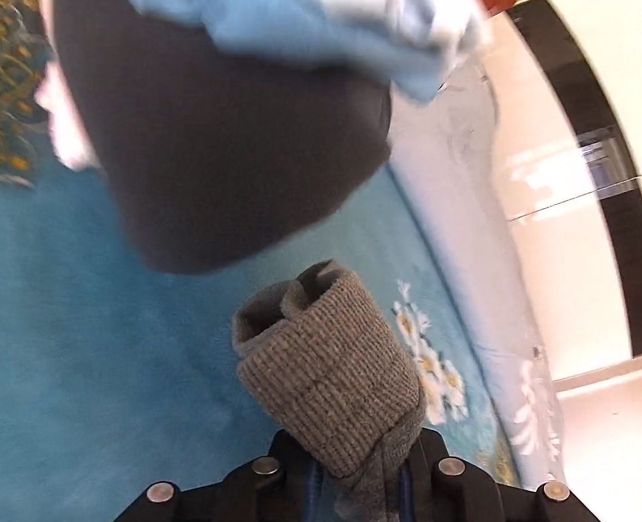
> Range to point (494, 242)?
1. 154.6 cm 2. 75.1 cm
2
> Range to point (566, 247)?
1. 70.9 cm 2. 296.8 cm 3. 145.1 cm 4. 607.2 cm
3
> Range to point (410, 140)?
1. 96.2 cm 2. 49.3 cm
2
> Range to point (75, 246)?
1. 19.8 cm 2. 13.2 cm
2
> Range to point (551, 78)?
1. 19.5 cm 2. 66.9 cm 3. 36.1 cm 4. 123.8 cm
4
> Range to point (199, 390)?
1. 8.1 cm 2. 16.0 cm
2
